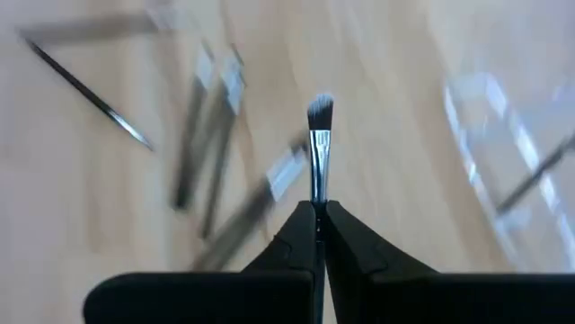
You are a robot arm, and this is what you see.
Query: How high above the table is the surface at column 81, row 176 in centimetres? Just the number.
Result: 0.0
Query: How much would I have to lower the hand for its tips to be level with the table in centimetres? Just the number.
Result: 10.6
